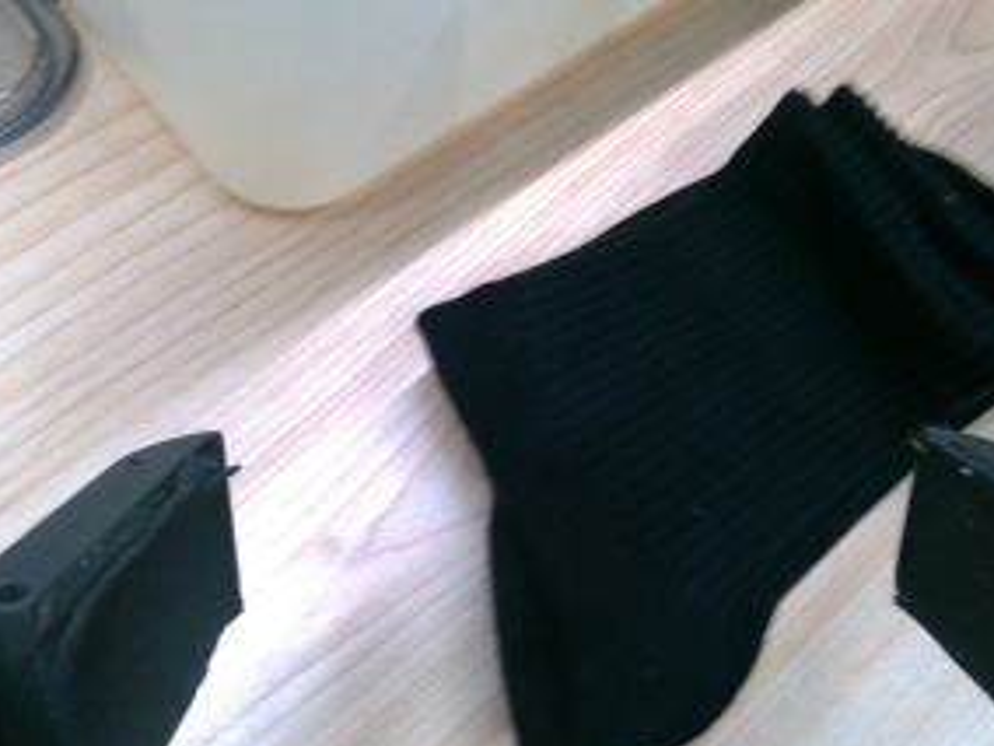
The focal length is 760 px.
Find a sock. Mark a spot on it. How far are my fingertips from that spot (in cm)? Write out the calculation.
Where the fingertips would meet: pixel (548, 471), depth ≈ 11.4 cm
Sock: pixel (698, 376), depth ≈ 17.6 cm
Ahead = object depth - fingertip depth = 17.6 - 11.4 = 6.2 cm
Right of the fingertips ≈ 4.0 cm
Down from the fingertips ≈ -1.8 cm
Total distance = √(ahead² + right² + down²) = √(6.2² + 4.0² + (-1.8)²) = 7.6 cm
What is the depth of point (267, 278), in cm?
18.4
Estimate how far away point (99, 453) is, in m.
0.166
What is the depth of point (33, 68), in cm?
20.0
